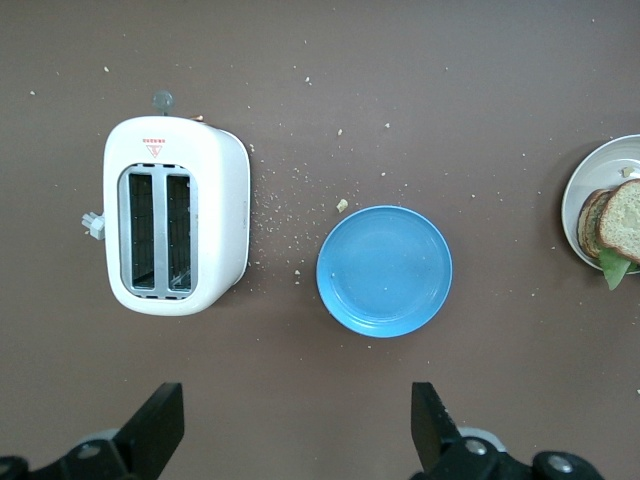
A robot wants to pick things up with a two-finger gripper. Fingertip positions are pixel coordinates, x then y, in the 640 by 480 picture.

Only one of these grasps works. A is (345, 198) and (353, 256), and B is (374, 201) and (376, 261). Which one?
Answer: B

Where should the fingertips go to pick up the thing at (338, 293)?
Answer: [[387, 201], [387, 261]]

